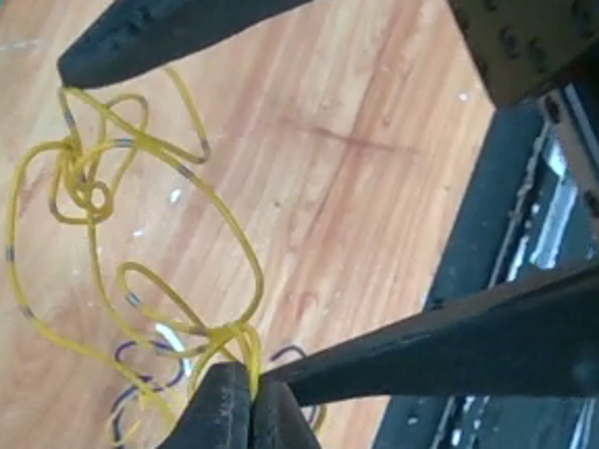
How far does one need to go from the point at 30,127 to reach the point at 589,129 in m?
0.314

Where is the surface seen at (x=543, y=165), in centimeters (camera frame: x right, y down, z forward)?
(13.2, -3.1, 49.7)

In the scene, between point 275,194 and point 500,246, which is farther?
point 500,246

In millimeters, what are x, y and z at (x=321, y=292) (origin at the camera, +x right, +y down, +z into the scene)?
(10, 34, 448)

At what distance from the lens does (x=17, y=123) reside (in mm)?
421

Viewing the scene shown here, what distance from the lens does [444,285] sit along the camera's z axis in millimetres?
470

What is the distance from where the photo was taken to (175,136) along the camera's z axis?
0.441 m

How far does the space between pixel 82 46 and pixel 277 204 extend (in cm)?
28.9

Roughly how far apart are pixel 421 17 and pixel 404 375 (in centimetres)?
37.8

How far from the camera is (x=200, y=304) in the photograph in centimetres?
43.0

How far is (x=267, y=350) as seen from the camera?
43.5 cm

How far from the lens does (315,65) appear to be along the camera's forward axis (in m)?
0.468

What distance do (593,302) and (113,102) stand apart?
343 mm

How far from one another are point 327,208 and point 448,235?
0.066m

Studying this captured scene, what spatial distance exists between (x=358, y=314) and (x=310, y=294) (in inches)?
1.05

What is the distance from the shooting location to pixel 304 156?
0.458 metres

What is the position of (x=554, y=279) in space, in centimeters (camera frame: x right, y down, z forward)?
(3.5, 0.8, 12.7)

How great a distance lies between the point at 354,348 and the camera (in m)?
0.144

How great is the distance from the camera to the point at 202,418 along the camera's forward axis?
11.7cm
